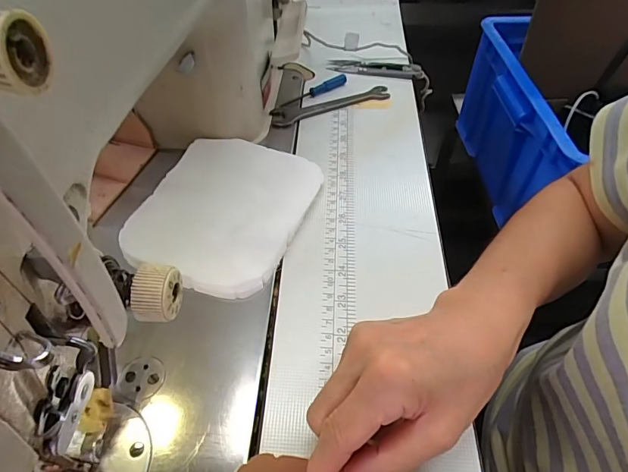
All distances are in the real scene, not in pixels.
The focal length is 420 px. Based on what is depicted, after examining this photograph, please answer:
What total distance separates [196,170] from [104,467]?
8.59 inches

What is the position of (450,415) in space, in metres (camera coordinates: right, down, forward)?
(0.063, 0.083, 0.196)

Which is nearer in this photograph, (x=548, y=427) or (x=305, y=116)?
(x=548, y=427)

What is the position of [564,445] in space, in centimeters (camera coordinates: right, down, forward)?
(14.9, 12.4, 25.0)

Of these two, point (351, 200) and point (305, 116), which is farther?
point (305, 116)

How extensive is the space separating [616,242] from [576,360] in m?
0.132

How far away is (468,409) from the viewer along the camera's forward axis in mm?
198

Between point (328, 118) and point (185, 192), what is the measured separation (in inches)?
6.57

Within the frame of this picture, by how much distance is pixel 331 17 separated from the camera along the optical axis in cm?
57.1

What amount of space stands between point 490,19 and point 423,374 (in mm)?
688

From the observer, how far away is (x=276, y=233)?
31.8 cm

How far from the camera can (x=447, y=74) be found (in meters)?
1.523

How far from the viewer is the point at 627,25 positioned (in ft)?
2.457

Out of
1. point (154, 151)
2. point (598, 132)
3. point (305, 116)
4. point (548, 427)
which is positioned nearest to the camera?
point (548, 427)

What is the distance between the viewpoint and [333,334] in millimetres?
274

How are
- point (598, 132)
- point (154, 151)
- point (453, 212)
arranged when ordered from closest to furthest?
point (598, 132) → point (154, 151) → point (453, 212)

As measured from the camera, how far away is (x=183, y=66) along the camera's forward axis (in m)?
0.322

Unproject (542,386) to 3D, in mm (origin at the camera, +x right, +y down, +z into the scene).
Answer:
(150, 99, 278)

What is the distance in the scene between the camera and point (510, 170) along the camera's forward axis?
2.056 ft

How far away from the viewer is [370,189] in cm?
36.2

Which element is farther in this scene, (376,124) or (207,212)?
(376,124)

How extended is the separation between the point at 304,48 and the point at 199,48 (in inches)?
8.85

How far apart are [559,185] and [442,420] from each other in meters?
0.238
